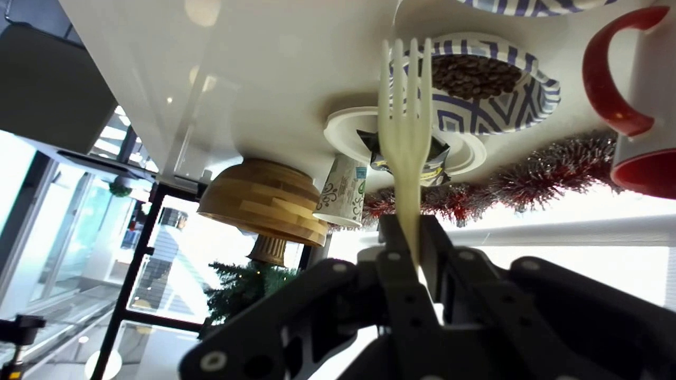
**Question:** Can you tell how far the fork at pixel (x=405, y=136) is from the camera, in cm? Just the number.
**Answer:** 17.6

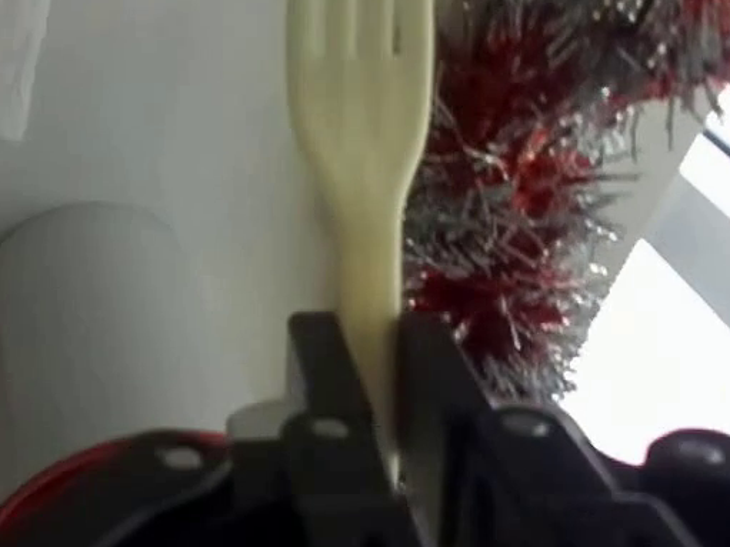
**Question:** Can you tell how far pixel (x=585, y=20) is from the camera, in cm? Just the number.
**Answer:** 30.4

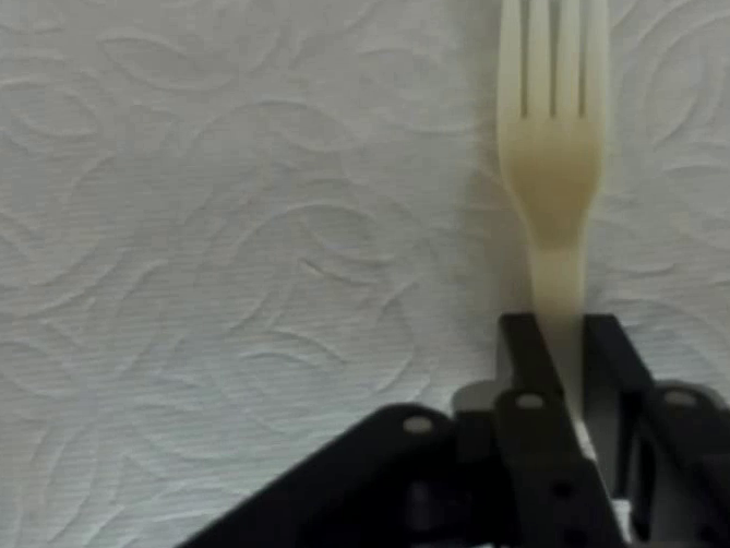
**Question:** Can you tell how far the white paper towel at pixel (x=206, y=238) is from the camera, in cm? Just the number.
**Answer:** 18.6

